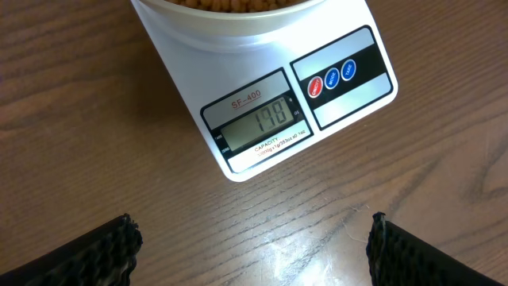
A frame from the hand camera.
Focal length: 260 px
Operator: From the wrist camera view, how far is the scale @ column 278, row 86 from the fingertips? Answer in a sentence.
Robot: The gap between the jaw tips and the scale is about 11.9 cm.
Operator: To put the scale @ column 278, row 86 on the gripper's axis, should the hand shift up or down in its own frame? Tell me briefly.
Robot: The gripper should go up.
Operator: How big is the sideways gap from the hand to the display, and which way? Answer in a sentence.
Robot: With respect to the gripper tips, the lateral displacement of the display is 1.2 cm right.
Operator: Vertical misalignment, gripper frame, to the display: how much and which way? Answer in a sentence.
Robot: To line the gripper up with the display in its own frame, it must move 0.6 cm up.
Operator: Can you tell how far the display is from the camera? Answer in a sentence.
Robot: The camera sees the display at a depth of 18.9 cm.
